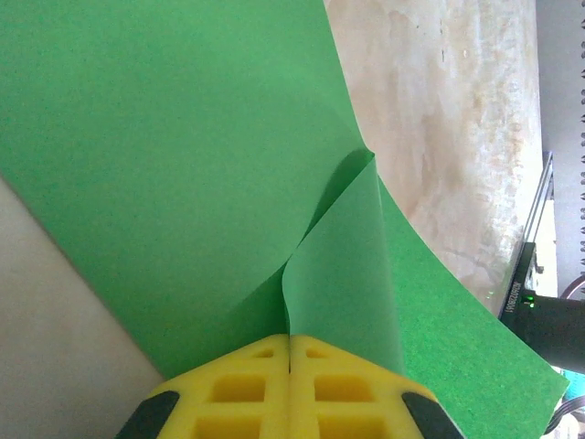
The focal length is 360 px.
checking depth order, the spot at x=331, y=50 or the paper at x=183, y=165 nearer the camera?
(A) the spot at x=331, y=50
(B) the paper at x=183, y=165
B

whats closer to the camera the spot at x=414, y=95 or the spot at x=232, y=179
(A) the spot at x=232, y=179
(B) the spot at x=414, y=95
A

How far does the spot at x=509, y=49 lie from the point of view of this shot?
(A) 792 mm
(B) 494 mm
(C) 308 mm
C

